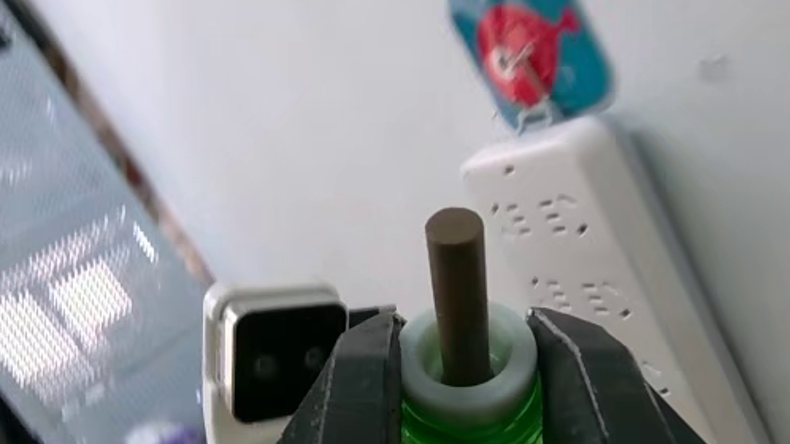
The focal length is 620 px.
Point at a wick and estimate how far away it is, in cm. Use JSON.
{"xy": [457, 294], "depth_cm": 8.2}
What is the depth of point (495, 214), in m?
0.28
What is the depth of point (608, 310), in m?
0.26
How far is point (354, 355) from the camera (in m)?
0.08
